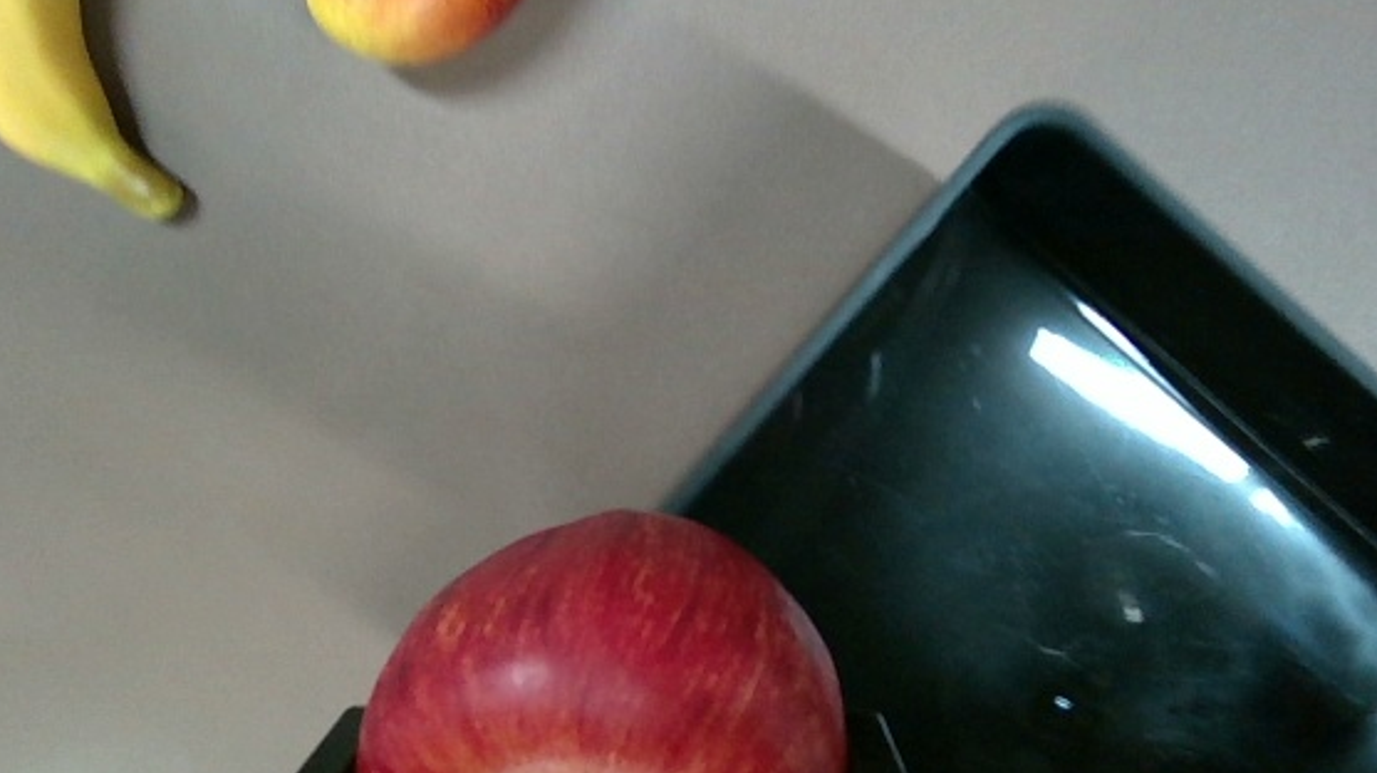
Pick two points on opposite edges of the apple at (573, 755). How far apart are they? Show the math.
Real span ≈ 6.7 cm
Opposite edges: (360, 755), (845, 755)
Apparent span = 845 - 360 = 485 px
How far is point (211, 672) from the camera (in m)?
0.389
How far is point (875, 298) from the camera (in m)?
0.327
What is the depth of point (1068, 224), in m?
0.310
